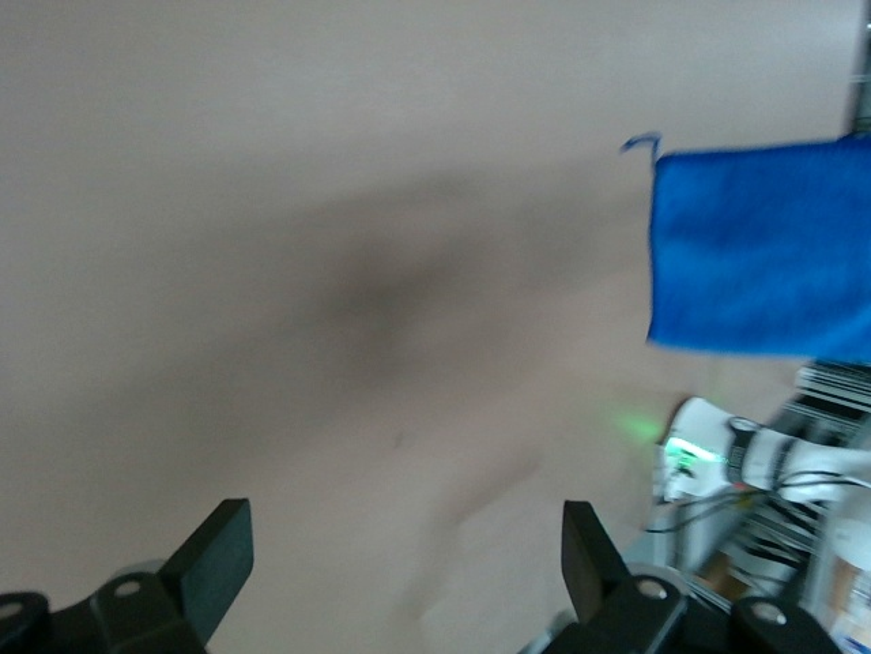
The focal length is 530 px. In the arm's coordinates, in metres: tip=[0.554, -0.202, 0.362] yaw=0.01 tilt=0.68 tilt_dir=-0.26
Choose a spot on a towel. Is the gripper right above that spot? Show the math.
Towel: at (803, 273)
Spot straight below the gripper: (162, 324)
Error right in the picture ~ 0.338 m
Error up in the picture ~ 0.045 m
Picture right, in the arm's axes = (cos(yaw), sin(yaw)) = (cos(0.01), sin(0.01)) = (1.000, 0.010)
Picture up, in the arm's axes = (-sin(yaw), cos(yaw)) = (-0.010, 1.000)
Move = error right * picture right + error up * picture up = 0.338 * (1.000, 0.010) + 0.045 * (-0.010, 1.000) = (0.338, 0.048) m
New position = tip + move = (0.554, -0.202) + (0.338, 0.048) = (0.892, -0.154) m
Distance to move = sqrt(0.338**2 + 0.048**2) = 0.341 m
Lined up (within 0.02 m)? 0.341 >= 0.02, so no
